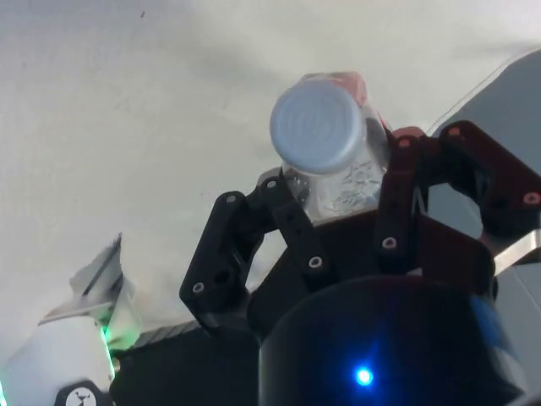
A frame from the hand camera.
Input: whether the spot at pixel [188, 218] is farther from the viewer than the spot at pixel [50, 90]
Output: yes
Input: If you measured straight from the spot at pixel [188, 218] to the spot at pixel [43, 322] with a ruler, what would you get?
Output: about 22.9 cm
Input: I'd like the distance from the camera to the spot at pixel [128, 54].
Output: about 35.7 cm
